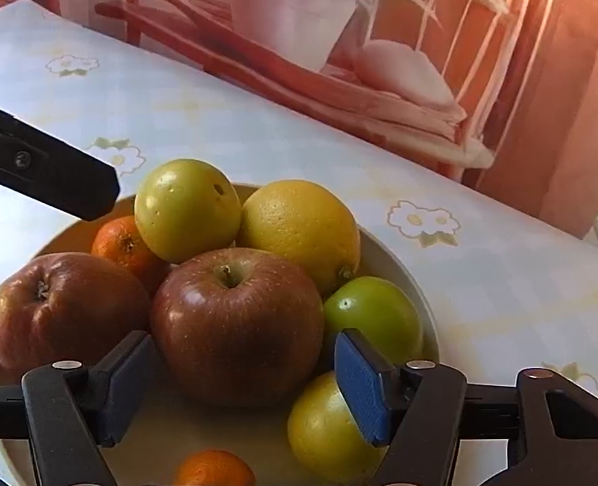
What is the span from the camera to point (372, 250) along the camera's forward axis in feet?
0.86

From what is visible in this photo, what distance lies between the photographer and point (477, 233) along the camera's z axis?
32.0 cm

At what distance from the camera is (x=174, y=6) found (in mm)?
514

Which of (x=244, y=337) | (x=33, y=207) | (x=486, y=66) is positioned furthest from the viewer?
(x=486, y=66)

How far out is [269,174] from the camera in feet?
1.10

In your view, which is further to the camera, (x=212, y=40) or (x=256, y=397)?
(x=212, y=40)

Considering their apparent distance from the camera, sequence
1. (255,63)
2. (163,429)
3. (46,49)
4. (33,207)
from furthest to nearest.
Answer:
(255,63)
(46,49)
(33,207)
(163,429)

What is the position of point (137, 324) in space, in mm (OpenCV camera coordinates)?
(-62, 32, 200)

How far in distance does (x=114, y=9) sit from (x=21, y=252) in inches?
15.87

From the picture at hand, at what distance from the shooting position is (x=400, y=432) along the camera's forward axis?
0.08m

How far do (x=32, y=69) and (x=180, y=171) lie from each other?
26.9 centimetres

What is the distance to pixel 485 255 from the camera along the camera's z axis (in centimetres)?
30.8

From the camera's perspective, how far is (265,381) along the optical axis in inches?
7.46

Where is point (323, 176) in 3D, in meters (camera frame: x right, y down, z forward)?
(0.015, -0.042, 0.341)

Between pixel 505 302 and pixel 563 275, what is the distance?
0.05 meters

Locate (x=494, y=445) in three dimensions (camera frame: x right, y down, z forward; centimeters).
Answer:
(8.8, 9.0, 21.7)

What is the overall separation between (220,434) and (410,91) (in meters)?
0.33

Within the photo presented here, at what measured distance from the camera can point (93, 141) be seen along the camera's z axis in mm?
338

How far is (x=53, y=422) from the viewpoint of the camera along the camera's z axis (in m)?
0.07

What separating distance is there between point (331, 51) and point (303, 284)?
0.993 ft

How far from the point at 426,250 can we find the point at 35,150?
0.23 meters

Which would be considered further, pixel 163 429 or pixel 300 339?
pixel 163 429

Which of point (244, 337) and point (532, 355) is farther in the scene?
point (532, 355)
